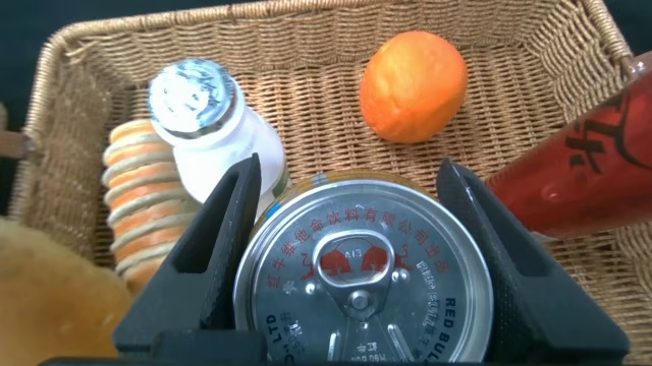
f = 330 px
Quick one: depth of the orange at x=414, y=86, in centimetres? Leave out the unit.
20.6
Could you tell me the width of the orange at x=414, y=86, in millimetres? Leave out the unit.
74
